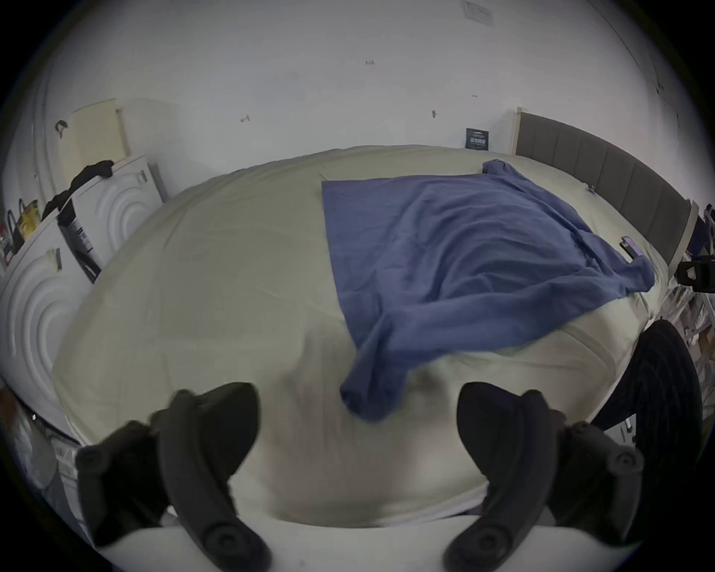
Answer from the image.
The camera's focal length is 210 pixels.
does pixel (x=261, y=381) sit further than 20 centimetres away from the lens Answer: No
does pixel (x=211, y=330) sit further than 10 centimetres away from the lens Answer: Yes
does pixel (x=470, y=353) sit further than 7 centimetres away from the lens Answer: Yes
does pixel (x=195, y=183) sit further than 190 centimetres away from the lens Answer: No
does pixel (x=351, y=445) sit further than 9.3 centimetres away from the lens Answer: Yes
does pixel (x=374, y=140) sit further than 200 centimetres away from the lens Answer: No
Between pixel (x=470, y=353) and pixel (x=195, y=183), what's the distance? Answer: 139.8 centimetres
